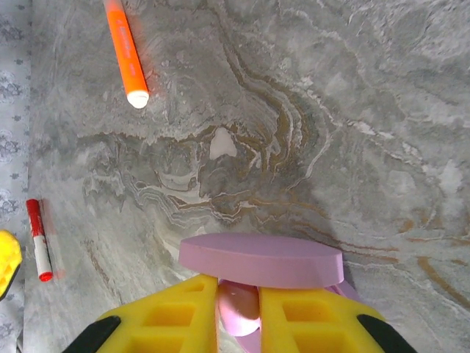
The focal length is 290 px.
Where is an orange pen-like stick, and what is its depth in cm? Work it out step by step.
Location: (136, 88)
Edges: (116, 55), (136, 50)
Span in the image = √((136 - 116)² + (55 - 50)²) = 21 px
Physical span ≈ 1.5 cm
Distance from the camera = focal length × physical span / span in the image = 290 × 1.5 / 21 = 20.7 cm
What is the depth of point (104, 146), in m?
0.277
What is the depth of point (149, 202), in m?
0.213
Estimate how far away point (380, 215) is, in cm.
10.1
